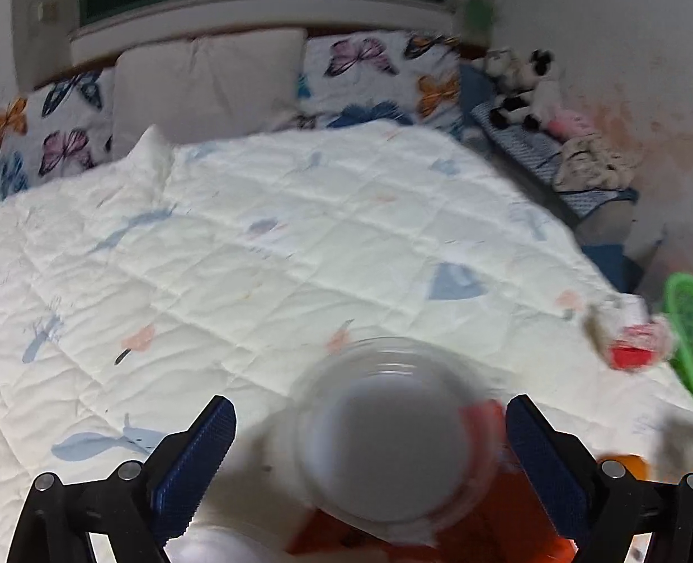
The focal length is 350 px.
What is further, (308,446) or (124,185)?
(124,185)

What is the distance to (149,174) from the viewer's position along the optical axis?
1.025ft

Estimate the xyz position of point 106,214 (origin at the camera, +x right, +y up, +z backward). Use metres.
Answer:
(-0.237, 0.070, -0.275)

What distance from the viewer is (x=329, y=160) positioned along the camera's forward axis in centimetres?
36.5

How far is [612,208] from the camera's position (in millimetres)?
764

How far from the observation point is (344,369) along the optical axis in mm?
182

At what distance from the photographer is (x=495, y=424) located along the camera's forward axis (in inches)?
6.03

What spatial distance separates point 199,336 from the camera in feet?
0.626

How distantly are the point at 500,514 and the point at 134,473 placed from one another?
0.144m

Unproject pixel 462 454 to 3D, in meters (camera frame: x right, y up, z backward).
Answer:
(0.056, -0.084, -0.147)

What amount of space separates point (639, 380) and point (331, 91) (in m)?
1.004

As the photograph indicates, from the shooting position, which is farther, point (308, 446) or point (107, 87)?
point (107, 87)

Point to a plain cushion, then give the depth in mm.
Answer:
[206,85], 803 mm

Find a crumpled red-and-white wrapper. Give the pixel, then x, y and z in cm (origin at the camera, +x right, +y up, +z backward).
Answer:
(631, 342), at (18.2, -3.6, -16.2)

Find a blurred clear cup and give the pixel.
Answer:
(391, 443)

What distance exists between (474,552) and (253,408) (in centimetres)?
12.6

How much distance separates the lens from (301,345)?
0.192m

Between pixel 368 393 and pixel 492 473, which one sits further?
pixel 368 393

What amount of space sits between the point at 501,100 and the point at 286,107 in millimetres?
809

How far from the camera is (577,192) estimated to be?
811 mm
